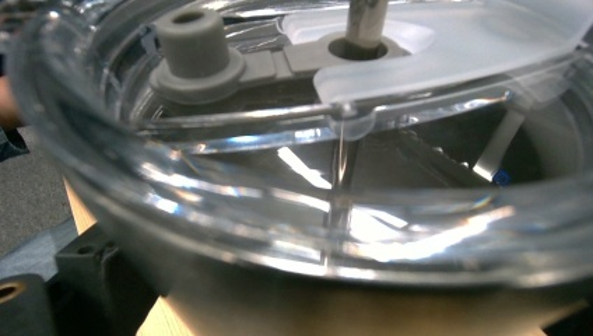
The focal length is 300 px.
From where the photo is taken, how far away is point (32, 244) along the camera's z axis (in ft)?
1.105

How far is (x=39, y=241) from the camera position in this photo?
34.0 cm

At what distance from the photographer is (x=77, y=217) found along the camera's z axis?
259 millimetres

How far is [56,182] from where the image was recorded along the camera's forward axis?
3.676ft

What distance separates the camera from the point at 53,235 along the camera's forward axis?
34.6 centimetres

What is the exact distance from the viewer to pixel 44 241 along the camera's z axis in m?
0.340
